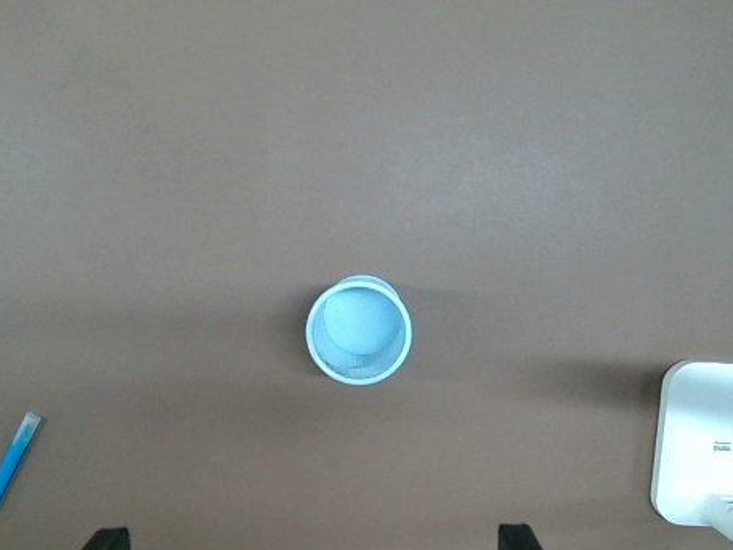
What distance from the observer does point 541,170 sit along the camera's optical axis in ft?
1.988

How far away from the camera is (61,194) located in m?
0.618

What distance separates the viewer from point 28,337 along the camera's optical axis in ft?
2.062

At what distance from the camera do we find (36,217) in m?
0.620

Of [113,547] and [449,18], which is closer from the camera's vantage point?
[113,547]

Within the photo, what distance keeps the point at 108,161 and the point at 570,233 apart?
45.9 cm

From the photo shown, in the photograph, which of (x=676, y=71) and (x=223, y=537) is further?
(x=223, y=537)

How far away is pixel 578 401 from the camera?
0.620 m

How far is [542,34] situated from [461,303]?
0.266 meters

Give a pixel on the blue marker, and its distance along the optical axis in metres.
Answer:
[8, 467], 0.626 metres

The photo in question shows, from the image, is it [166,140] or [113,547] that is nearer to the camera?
[113,547]

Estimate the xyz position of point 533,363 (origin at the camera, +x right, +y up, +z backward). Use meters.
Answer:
(0.166, -0.088, -0.619)

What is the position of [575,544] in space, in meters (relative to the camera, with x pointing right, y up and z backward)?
(0.217, -0.280, -0.631)

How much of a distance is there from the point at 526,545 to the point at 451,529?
54.6 cm

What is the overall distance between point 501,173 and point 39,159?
1.495 feet

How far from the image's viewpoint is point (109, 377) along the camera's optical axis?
63.0cm

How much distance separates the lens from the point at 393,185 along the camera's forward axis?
61.0cm

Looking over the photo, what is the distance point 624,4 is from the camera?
1.947 ft

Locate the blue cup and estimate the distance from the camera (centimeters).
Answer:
(356, 331), 61.0 centimeters
